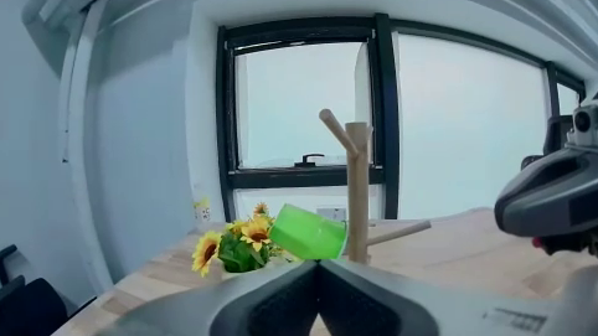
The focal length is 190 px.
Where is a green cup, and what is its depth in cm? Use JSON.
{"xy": [304, 233], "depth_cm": 18.6}
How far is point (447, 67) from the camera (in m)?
0.887
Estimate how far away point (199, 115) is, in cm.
79.3
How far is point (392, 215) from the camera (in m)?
0.946
